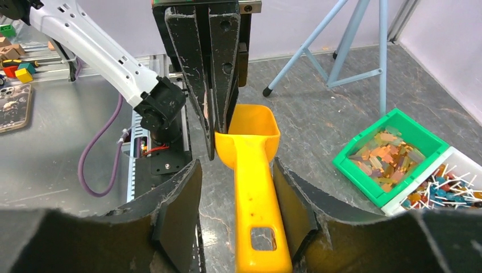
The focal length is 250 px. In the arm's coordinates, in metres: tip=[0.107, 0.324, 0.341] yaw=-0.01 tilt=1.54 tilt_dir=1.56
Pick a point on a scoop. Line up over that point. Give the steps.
Scoop: pixel (254, 193)
Where the gripper would land: (237, 166)
Gap right in the picture ≈ 0.009 m
Gap up in the picture ≈ -0.023 m
Picture right, in the arm's axes = (cos(yaw), sin(yaw)) = (cos(-0.01), sin(-0.01)) = (1.000, -0.010)
Picture up, in the arm's axes = (-sin(yaw), cos(yaw)) = (0.010, 1.000)
Move = gap right × picture right + gap up × picture up = 0.009 × (1.000, -0.010) + (-0.023) × (0.010, 1.000) = (0.009, -0.023) m
New position = tip + move = (0.107, 0.324) + (0.009, -0.023) = (0.116, 0.301) m
Distance to move = √(0.009² + (-0.023)²) = 0.025 m
Lined up to begin with (within 0.02 m)? 0.025 ≥ 0.02, so no
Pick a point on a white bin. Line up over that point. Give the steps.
White bin: pixel (423, 177)
Where the gripper would land: (237, 166)
Gap right in the picture ≈ 0.326 m
Gap up in the picture ≈ 0.125 m (measured parallel to the ground, though from here the point appears below the landing spot)
Picture right, in the arm's axes = (cos(yaw), sin(yaw)) = (cos(-0.01), sin(-0.01)) = (1.000, -0.010)
Picture up, in the arm's axes = (-sin(yaw), cos(yaw)) = (0.010, 1.000)
Move = gap right × picture right + gap up × picture up = 0.326 × (1.000, -0.010) + 0.125 × (0.010, 1.000) = (0.327, 0.122) m
New position = tip + move = (0.107, 0.324) + (0.327, 0.122) = (0.434, 0.446) m
Distance to move = √(0.327² + 0.122²) = 0.349 m
Lined up to begin with (within 0.02 m)? 0.349 ≥ 0.02, so no
